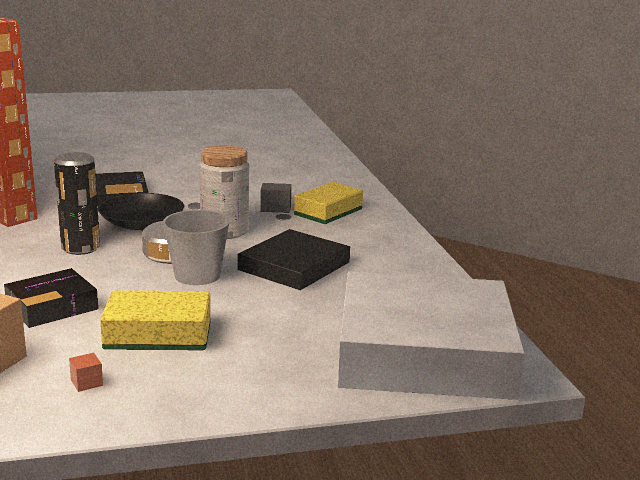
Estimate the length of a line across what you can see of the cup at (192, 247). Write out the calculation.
True size ≈ 7.1 cm
Opposite edges: (168, 247), (224, 247)
Size in pixels = 224 - 168 = 56 px
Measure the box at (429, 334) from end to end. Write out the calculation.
True size ≈ 18.4 cm
Opposite edges: (342, 328), (520, 341)
Size in pixels = √((520 - 342)² + (341 - 328)²) = 178 px
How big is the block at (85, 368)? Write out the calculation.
True size ≈ 3.5 cm
Opposite edges: (82, 355), (90, 388)
Size in pixels = √((90 - 82)² + (388 - 355)²) = 34 px
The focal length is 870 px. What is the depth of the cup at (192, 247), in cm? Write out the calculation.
Distance = focal length · true size / size in pixels = 870 · 7.1 / 56 = 110.3 cm
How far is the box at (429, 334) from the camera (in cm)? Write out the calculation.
Distance = focal length · true size / size in pixels = 870 · 18.4 / 178 = 89.9 cm
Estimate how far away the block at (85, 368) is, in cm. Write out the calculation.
Distance = focal length · true size / size in pixels = 870 · 3.5 / 34 = 89.6 cm
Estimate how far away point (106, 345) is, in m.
0.957
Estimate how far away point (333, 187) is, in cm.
140.5
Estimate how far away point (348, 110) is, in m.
3.557
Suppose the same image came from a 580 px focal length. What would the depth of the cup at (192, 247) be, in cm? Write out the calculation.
Distance = focal length · true size / size in pixels = 580 · 7.1 / 56 = 73.5 cm
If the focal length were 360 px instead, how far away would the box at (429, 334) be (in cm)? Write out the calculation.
Distance = focal length · true size / size in pixels = 360 · 18.4 / 178 = 37.2 cm
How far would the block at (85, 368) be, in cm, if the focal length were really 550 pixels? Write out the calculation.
Distance = focal length · true size / size in pixels = 550 · 3.5 / 34 = 56.6 cm
